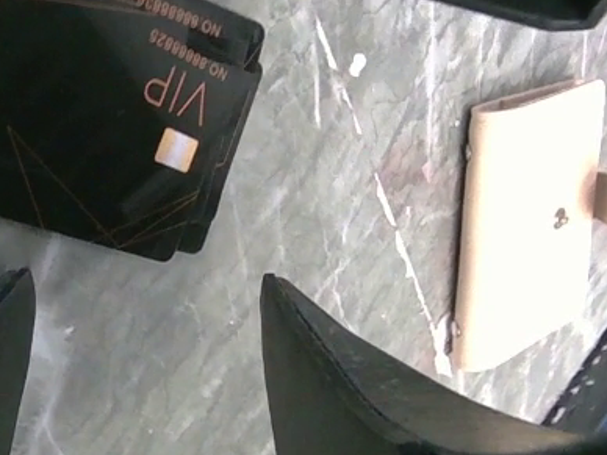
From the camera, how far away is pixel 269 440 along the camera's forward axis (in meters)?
0.227

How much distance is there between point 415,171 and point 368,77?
0.044 metres

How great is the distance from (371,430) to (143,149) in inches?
4.12

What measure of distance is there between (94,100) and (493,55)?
0.164 m

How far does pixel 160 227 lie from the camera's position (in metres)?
0.167

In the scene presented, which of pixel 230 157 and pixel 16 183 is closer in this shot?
pixel 16 183

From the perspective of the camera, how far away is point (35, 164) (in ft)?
0.453

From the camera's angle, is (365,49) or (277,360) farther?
(365,49)

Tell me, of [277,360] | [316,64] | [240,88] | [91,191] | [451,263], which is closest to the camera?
[277,360]

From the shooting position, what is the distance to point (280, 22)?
7.14 inches

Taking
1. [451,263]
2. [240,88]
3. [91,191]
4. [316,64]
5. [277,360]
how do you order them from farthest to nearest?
[451,263], [316,64], [240,88], [91,191], [277,360]

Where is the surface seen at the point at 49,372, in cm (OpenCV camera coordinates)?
(-6.2, 3.6, 15.8)

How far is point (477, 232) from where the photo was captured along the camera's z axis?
0.265 meters

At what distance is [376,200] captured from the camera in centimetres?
23.2

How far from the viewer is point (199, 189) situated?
6.85 inches

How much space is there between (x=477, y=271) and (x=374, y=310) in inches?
1.86

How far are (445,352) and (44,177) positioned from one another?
198 millimetres

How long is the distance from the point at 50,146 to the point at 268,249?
0.261 feet

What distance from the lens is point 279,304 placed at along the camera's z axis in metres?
0.126

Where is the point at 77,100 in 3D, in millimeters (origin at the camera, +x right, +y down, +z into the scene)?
(-49, -28, 142)

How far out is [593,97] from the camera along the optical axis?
0.936ft

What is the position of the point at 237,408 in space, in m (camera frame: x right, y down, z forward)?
(-0.021, 0.056, 0.211)

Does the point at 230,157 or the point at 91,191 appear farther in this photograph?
the point at 230,157
